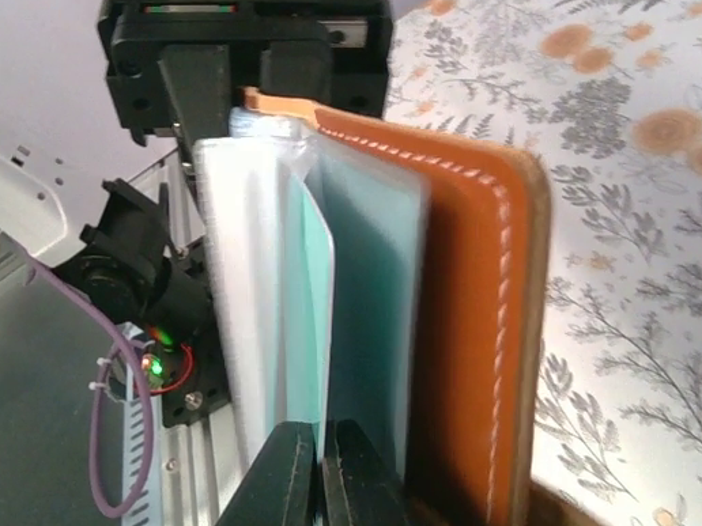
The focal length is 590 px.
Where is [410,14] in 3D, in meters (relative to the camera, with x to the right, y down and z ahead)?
(0.067, -0.284, 0.660)

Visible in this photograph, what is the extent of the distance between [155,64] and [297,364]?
135mm

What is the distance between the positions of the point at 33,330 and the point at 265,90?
61.0 centimetres

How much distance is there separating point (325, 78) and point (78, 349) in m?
0.519

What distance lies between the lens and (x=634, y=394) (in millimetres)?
324

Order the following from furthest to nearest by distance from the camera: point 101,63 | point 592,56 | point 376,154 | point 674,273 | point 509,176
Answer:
point 101,63
point 592,56
point 674,273
point 376,154
point 509,176

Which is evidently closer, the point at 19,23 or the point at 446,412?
the point at 446,412

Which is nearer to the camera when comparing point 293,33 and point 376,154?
point 376,154

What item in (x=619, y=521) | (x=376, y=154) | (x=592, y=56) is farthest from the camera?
(x=592, y=56)

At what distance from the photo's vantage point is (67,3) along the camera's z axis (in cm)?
59.3

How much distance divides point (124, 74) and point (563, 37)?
432mm

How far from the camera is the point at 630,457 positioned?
1.013 ft

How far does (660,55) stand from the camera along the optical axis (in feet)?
1.467

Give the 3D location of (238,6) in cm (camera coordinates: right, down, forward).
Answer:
(-3.7, -8.5, 18.8)

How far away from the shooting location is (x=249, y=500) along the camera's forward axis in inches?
2.59

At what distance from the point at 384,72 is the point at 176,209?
0.499 metres

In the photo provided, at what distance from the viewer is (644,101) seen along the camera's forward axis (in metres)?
0.431

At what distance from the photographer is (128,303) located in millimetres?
436

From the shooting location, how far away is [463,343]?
0.253ft

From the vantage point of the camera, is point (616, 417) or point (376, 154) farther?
point (616, 417)

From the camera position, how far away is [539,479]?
12.76 inches

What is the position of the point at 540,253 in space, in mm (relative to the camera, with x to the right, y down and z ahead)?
(22, -1, 69)

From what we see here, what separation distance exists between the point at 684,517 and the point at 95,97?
26.77 inches
